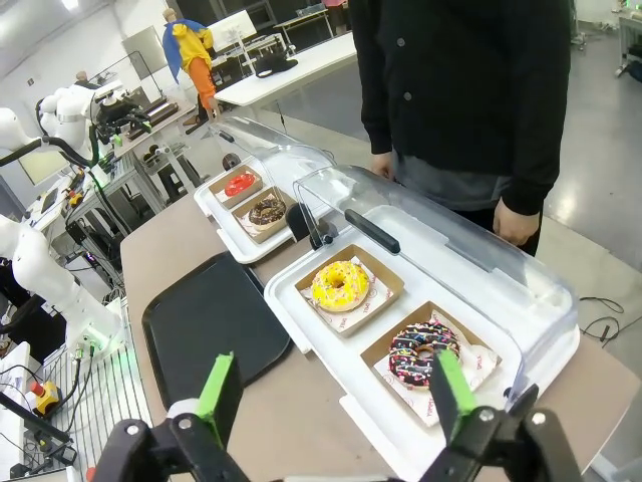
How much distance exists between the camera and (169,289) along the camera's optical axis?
766mm

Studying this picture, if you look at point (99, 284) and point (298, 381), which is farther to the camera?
point (99, 284)

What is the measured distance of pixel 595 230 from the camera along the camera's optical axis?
139.8cm

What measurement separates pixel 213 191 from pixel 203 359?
0.568m

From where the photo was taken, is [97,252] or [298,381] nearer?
[298,381]

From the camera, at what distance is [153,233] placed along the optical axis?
100.1 centimetres

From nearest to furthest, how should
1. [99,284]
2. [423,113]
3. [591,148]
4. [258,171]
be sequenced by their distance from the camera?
1. [423,113]
2. [258,171]
3. [591,148]
4. [99,284]

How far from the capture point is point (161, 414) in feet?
1.764

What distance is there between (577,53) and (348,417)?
436.9 centimetres

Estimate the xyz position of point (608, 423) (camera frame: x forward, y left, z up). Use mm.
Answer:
(299, -345, -210)

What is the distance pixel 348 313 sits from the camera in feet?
1.822

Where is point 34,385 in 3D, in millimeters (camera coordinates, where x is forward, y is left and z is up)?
(788, 866, -411)

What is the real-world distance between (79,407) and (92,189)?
1.663m

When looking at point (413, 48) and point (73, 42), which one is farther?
point (73, 42)

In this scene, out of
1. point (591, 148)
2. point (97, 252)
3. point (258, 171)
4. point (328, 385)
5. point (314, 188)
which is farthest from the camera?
point (97, 252)

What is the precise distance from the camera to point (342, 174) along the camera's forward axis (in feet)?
1.867

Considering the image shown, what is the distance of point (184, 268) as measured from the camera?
81.5 centimetres

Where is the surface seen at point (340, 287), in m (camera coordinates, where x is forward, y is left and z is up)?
(0.569, -0.030, -0.062)

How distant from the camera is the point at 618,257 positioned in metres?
1.249

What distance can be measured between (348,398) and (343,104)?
3.460 metres

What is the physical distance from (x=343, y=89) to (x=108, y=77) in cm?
352.8

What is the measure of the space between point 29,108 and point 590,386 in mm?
6311

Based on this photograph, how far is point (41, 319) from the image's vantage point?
1.639m
